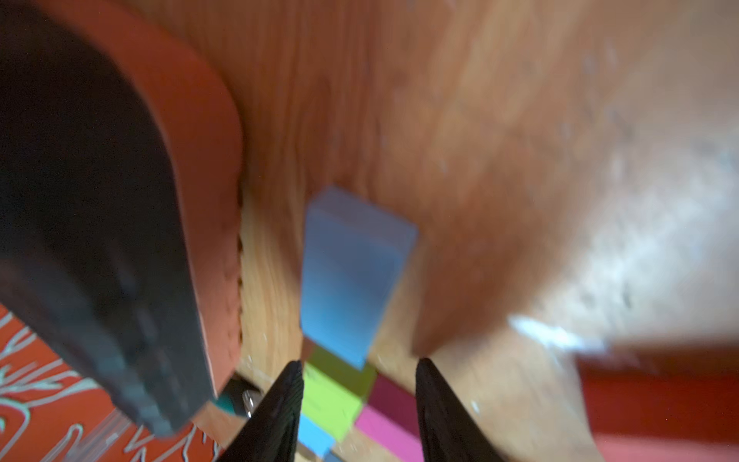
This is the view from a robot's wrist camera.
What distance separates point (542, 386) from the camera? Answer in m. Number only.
0.082
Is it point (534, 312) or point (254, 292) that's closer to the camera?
point (534, 312)
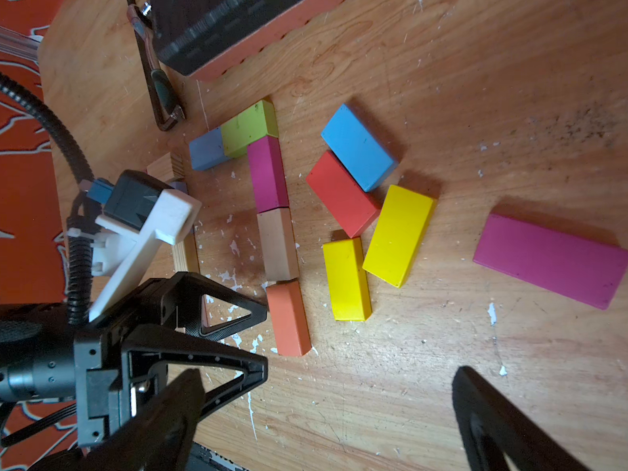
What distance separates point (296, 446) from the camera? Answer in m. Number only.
0.270
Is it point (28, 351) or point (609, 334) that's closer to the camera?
point (609, 334)
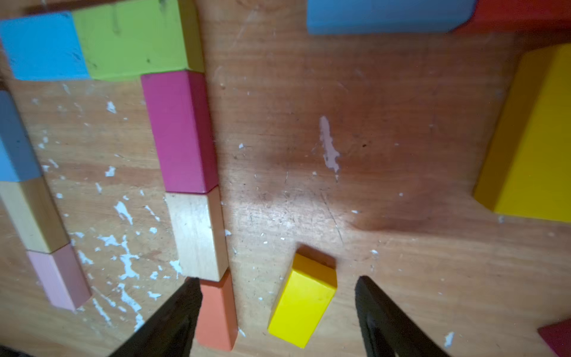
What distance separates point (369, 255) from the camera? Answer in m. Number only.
0.124
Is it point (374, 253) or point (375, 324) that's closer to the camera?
point (375, 324)
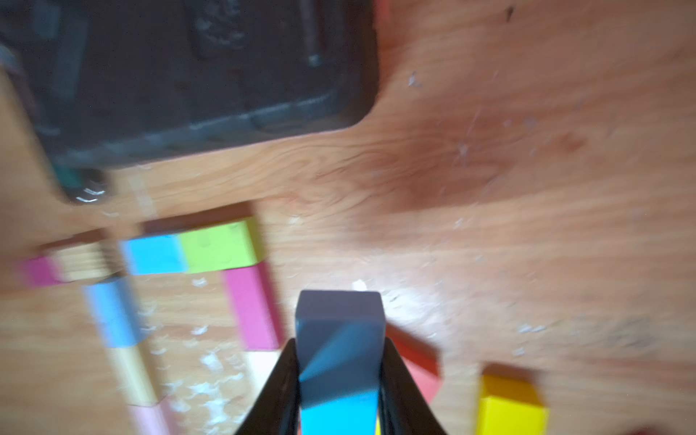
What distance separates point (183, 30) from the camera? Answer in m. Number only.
0.101
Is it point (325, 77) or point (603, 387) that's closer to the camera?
point (325, 77)
